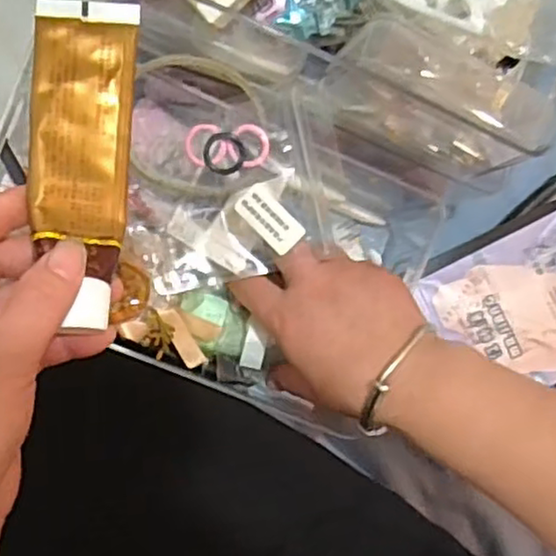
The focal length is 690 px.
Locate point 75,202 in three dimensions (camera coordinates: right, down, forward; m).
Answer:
(-0.089, -0.033, 0.296)

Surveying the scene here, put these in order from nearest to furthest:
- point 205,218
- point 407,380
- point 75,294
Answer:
point 75,294 → point 407,380 → point 205,218

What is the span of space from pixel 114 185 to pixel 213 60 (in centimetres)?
12.4

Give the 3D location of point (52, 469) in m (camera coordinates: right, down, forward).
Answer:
(-0.121, 0.102, 0.357)

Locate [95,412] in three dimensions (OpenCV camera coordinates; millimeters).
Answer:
(-102, 75, 374)

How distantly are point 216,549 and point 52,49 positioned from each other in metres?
0.252

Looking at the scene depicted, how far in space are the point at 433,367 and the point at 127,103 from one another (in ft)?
0.627

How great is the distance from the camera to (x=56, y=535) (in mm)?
344

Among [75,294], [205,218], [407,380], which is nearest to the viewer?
[75,294]

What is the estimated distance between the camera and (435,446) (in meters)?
0.336

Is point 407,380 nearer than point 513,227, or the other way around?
point 407,380

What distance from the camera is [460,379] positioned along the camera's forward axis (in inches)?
13.23

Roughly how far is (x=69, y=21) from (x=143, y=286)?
144mm

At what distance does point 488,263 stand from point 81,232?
281mm

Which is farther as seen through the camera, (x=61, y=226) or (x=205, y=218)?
(x=205, y=218)

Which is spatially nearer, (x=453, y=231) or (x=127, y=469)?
(x=127, y=469)

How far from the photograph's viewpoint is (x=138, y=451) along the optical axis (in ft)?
1.207

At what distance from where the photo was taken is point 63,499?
35.2cm

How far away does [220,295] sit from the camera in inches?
17.26

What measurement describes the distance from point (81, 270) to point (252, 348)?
172 mm

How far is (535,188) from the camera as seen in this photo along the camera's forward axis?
1.689ft

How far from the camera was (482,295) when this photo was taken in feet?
1.517

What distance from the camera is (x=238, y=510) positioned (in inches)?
13.97
